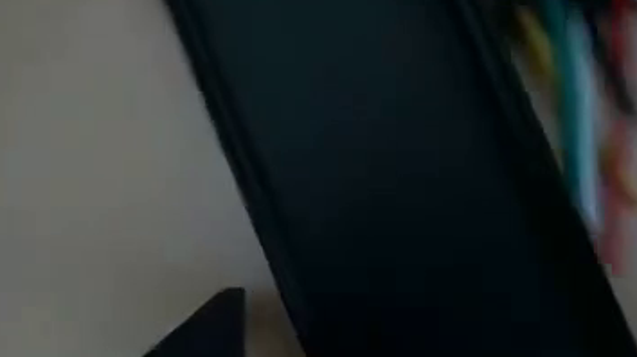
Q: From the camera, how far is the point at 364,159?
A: 0.099 m.
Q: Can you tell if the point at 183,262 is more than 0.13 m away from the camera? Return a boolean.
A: False
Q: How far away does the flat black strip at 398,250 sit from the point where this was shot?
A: 0.096 m.
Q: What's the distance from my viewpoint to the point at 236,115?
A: 0.099 m.
